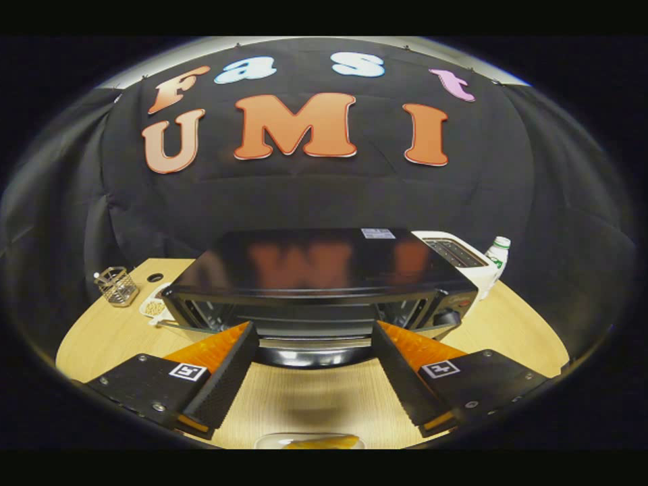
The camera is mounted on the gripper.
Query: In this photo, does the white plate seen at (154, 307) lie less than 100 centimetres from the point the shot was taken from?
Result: yes
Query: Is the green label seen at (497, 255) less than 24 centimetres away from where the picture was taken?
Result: no
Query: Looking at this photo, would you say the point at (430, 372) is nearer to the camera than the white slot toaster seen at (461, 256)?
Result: yes
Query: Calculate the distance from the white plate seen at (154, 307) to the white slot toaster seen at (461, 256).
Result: about 72 centimetres
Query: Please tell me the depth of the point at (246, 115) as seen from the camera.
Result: about 63 centimetres
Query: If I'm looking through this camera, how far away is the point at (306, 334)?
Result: about 31 centimetres
